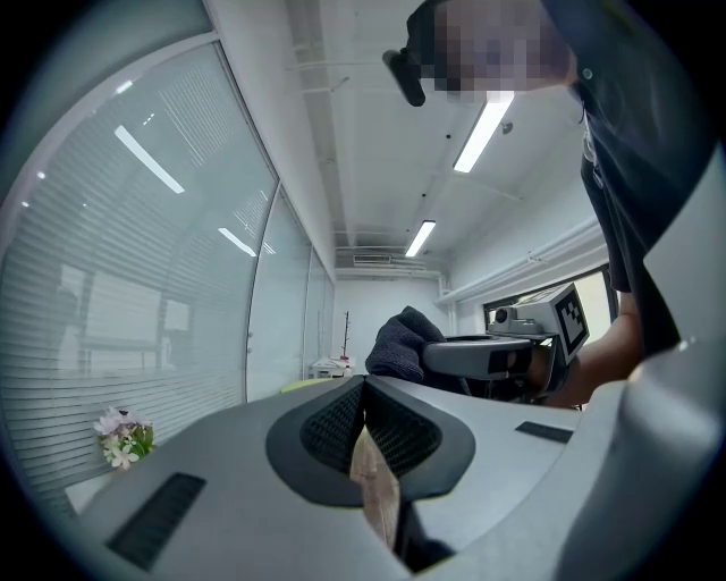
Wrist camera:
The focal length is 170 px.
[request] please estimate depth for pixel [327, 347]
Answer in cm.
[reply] 322.2 centimeters
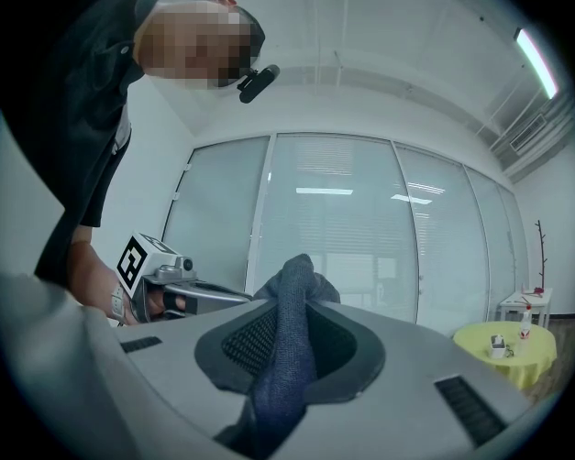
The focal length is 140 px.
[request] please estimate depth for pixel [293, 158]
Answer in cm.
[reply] 104.4 centimeters
